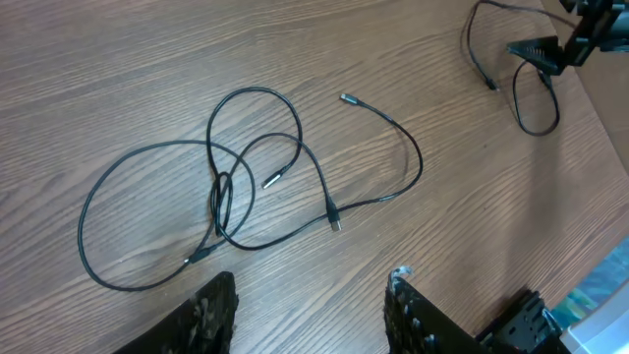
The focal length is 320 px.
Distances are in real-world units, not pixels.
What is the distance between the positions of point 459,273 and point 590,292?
2.310 ft

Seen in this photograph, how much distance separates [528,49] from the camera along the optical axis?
503 millimetres

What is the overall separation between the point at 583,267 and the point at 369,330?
0.48 m

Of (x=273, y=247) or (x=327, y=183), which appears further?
(x=327, y=183)

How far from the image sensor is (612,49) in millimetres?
439

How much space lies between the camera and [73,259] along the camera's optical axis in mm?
362

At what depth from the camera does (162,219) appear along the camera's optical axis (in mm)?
398

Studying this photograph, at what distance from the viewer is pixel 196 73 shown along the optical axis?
0.44m

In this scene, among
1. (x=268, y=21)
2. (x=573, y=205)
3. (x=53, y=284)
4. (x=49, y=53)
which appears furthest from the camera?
(x=573, y=205)

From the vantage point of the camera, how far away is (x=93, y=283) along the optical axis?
0.36 metres

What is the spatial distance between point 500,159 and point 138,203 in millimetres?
605

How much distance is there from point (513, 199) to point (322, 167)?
379 millimetres

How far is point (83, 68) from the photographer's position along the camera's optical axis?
39.6 cm

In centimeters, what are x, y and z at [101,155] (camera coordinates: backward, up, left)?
(-38.7, 2.6, 26.1)

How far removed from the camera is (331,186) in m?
0.48

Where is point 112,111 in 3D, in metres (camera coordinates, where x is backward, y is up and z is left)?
(-0.399, 0.083, 0.256)

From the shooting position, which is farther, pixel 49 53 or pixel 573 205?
pixel 573 205

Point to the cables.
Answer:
(246,187)
